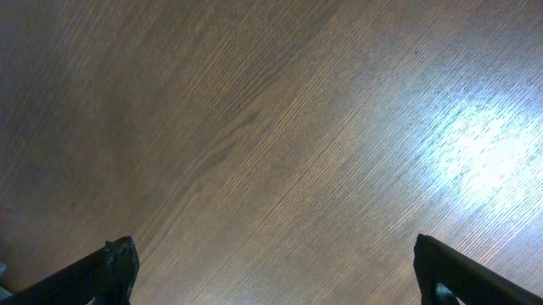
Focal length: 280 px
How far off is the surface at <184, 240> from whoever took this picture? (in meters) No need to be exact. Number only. 0.30
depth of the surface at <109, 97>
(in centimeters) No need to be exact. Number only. 28
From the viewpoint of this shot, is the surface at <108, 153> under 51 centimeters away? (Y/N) Y
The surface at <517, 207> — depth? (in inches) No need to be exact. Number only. 11
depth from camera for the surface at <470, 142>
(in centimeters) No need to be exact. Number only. 27
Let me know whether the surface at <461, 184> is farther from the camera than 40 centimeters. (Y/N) N
